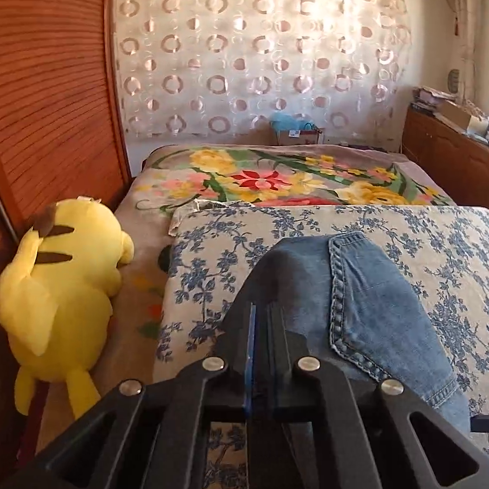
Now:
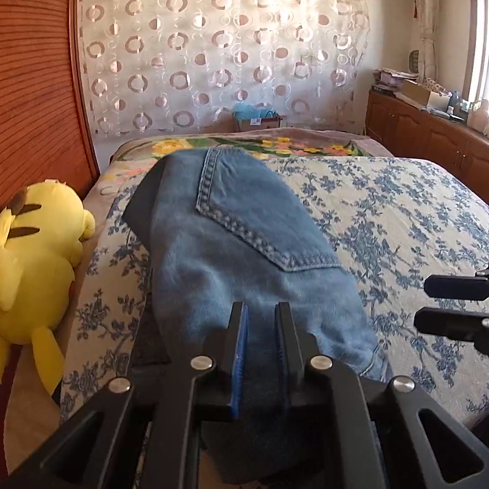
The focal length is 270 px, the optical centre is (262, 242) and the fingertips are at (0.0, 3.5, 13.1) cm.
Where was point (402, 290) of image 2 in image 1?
[480, 375]
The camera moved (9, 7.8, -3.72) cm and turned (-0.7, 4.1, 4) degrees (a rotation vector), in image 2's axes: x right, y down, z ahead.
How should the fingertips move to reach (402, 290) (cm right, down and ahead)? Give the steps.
In image 1: (480, 375)
Lens distortion: too large to triangulate
Depth by eye: about 25.3 cm
Right of the camera: about 14.7 cm
Down from the camera: about 5.1 cm
From the fingertips = (right, down, depth) - fingertips = (14.7, 5.1, 25.3) - (0.0, 3.5, 13.1) = (14.7, 1.6, 12.2) cm
Is that point where the fingertips would close? no
